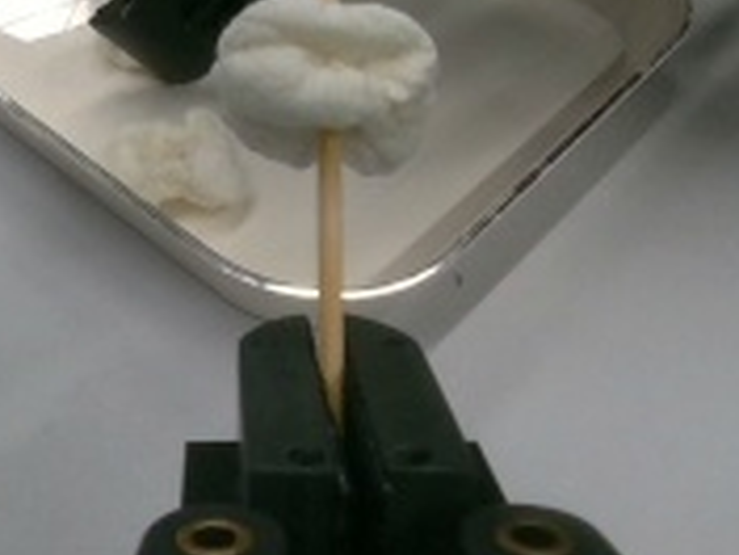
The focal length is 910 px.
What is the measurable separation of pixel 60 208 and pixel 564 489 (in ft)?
0.35

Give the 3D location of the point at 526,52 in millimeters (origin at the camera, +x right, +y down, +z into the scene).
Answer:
(37, -54, 233)

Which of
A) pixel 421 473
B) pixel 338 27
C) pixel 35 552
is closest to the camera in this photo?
pixel 421 473

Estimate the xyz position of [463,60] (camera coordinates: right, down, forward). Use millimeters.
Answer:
(21, -51, 226)

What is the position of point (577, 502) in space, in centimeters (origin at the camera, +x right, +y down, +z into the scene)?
(3.4, 3.8, 15.9)

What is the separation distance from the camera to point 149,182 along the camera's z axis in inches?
6.67

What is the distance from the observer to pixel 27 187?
0.586 feet

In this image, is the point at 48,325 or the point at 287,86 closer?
the point at 287,86

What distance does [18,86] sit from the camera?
0.19 m

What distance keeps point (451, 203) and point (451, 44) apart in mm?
53

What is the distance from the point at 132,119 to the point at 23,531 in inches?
3.70

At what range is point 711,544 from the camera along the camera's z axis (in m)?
0.16

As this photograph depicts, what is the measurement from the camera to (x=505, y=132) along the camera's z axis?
21.3cm

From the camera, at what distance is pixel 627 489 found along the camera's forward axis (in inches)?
6.39

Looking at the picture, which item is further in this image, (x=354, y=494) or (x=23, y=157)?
(x=23, y=157)

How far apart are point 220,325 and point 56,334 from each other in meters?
0.03

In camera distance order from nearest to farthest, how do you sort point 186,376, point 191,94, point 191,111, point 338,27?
point 338,27, point 186,376, point 191,111, point 191,94

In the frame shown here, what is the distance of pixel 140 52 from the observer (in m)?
0.19

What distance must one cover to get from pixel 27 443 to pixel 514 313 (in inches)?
3.72

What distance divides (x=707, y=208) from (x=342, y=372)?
0.14 meters

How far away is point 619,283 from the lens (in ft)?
0.63

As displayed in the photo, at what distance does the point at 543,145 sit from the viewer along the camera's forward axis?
0.21m

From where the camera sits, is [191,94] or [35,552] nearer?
[35,552]
